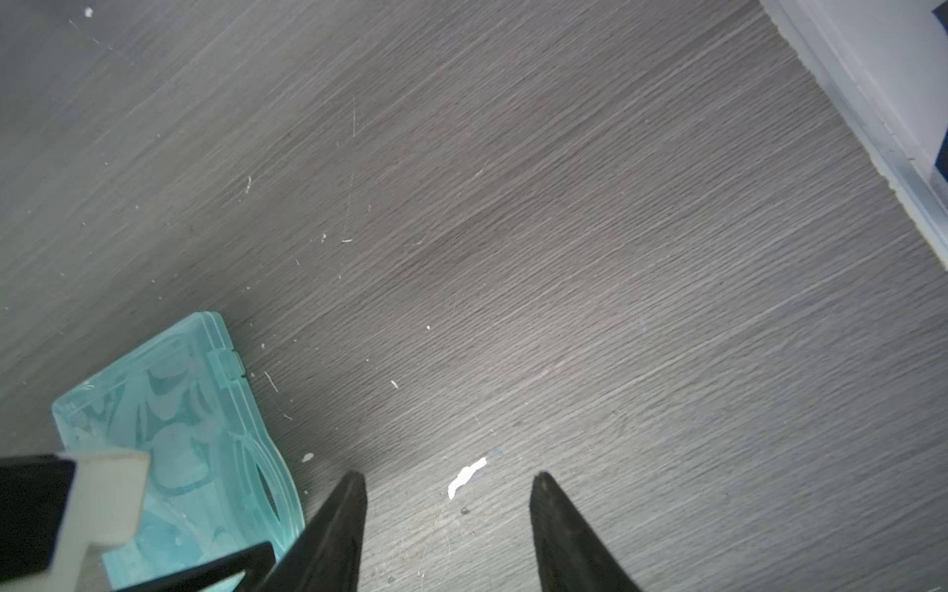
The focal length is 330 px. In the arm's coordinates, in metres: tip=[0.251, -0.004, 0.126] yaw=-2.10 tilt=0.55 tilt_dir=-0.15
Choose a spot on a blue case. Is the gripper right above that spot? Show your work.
Blue case: at (169, 403)
Spot straight below the gripper: (500, 392)
Error right in the picture ≈ -0.249 m
Error up in the picture ≈ -0.020 m
Picture right, in the arm's axes = (cos(yaw), sin(yaw)) = (cos(-2.10), sin(-2.10)) = (-0.505, -0.863)
Picture up, in the arm's axes = (-sin(yaw), cos(yaw)) = (0.863, -0.505)
Move = error right × picture right + error up × picture up = -0.249 × (-0.505, -0.863) + (-0.020) × (0.863, -0.505) = (0.108, 0.225) m
Goal = tip + move = (0.251, -0.004) + (0.108, 0.225) = (0.359, 0.221) m
Distance to move = √(0.108² + 0.225²) = 0.250 m
Lined up (within 0.02 m)? 0.250 ≥ 0.02, so no
